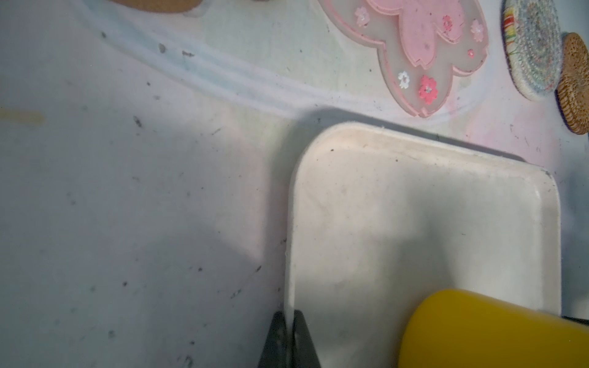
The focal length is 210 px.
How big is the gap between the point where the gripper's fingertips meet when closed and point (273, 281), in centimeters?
1.6

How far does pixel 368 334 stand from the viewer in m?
0.11

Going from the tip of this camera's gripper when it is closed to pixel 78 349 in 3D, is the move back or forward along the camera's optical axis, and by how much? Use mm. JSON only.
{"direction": "back", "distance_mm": 25}

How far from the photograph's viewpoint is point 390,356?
4.68 inches

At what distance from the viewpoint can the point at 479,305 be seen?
10.3 cm

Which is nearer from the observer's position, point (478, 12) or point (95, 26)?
point (95, 26)

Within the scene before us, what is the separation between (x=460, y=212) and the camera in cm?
15.7

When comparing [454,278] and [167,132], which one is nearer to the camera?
[167,132]

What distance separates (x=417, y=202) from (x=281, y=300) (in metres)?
0.10

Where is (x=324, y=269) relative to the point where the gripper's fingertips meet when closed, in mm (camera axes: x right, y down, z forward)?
(19, -17, 10)

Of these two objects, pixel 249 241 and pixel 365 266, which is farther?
pixel 365 266

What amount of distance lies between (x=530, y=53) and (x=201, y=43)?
299 mm

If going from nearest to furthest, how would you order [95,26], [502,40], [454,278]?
[95,26]
[454,278]
[502,40]

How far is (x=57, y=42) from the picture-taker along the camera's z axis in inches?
2.66

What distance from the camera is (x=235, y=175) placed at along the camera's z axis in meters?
0.09

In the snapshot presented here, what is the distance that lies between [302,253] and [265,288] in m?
0.02

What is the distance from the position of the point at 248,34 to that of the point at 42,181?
9.2cm

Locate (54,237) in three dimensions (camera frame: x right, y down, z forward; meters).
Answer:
(-0.076, 0.011, 0.067)

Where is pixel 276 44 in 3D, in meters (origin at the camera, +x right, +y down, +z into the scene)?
(-0.005, -0.068, 0.097)

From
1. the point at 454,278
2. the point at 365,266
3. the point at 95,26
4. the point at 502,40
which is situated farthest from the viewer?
the point at 502,40

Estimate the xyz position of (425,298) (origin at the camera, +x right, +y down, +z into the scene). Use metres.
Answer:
(0.087, 0.059, 0.130)

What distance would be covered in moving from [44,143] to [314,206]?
10.1 centimetres

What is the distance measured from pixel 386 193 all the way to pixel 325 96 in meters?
0.06

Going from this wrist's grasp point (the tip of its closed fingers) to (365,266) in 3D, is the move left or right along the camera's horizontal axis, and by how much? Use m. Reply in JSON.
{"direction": "right", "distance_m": 0.044}

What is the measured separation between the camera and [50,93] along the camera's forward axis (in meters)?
0.07

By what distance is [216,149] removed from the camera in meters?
0.09

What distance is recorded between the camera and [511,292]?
0.19 meters
